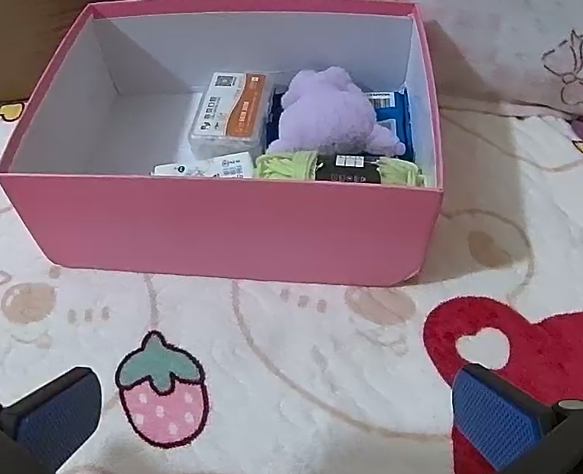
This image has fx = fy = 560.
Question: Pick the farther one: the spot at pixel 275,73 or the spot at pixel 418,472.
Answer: The spot at pixel 275,73.

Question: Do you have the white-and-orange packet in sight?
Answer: Yes.

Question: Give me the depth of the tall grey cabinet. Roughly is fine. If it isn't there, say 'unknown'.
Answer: unknown

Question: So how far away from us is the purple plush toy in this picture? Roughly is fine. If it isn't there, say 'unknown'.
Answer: 17 in.

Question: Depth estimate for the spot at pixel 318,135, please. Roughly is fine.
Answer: 17 in.

